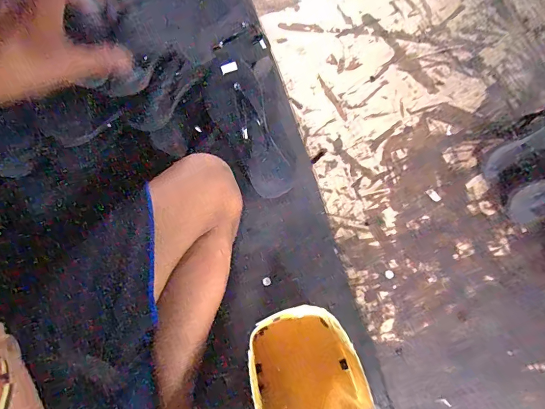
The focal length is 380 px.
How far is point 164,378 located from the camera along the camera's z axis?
0.444m

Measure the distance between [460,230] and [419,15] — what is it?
1.456 ft

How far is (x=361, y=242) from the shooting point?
1.963 ft

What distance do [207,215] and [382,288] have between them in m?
0.283

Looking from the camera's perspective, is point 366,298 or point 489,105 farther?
point 489,105

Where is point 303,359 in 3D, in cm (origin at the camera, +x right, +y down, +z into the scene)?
(3.9, 19.7, 48.5)

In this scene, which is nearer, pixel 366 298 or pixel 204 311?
pixel 204 311

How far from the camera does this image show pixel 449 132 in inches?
26.26

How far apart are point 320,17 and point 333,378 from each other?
0.666 metres

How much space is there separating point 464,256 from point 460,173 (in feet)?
0.467

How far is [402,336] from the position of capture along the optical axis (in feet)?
1.789

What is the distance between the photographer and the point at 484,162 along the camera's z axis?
2.107 ft

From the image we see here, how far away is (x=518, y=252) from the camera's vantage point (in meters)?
0.585

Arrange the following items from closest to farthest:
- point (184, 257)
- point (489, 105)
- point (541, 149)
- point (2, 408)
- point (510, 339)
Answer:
point (2, 408) < point (184, 257) < point (510, 339) < point (541, 149) < point (489, 105)

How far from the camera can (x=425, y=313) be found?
1.822 feet

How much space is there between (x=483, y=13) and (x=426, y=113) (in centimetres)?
26.8

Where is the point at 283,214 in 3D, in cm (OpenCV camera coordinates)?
(1.6, 1.5, 59.1)

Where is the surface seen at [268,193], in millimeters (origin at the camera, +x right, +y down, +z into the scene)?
(-7, -17, 595)

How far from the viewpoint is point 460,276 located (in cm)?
57.6

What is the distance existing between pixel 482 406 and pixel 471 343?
7.6 centimetres

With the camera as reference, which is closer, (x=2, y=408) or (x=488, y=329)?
(x=2, y=408)

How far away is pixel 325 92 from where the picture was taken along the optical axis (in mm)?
703

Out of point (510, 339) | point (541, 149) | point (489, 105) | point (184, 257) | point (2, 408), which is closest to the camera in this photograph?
point (2, 408)
